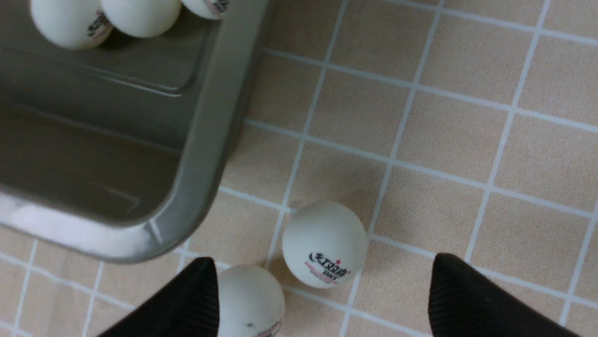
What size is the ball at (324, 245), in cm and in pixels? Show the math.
Physical size ≈ 3.8 cm
Edges: (305, 206), (343, 283)
Size in pixels = √((343 - 305)² + (283 - 206)²) = 86 px
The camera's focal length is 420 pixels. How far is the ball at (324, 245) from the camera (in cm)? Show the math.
Distance from the camera = focal length × physical size / size in pixels = 420 × 3.8 / 86 = 18.6 cm
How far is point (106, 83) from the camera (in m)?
0.25
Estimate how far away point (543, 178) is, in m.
0.20
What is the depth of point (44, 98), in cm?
25.8
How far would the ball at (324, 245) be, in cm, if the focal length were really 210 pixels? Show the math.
Distance from the camera = focal length × physical size / size in pixels = 210 × 3.8 / 86 = 9.3 cm
